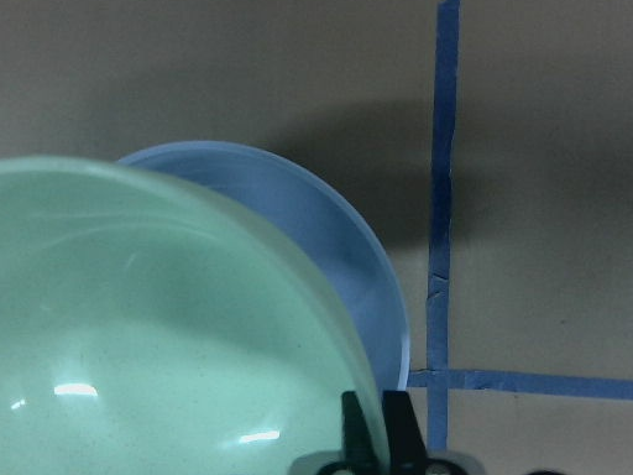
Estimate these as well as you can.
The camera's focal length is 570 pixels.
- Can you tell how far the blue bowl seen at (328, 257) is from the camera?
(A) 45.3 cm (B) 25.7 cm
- B
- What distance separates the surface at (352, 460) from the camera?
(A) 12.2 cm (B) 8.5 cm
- A
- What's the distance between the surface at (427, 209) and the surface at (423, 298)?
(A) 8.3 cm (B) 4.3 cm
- B
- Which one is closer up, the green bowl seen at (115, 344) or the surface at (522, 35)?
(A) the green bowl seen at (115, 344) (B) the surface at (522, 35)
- A
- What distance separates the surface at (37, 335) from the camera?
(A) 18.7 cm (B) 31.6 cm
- A
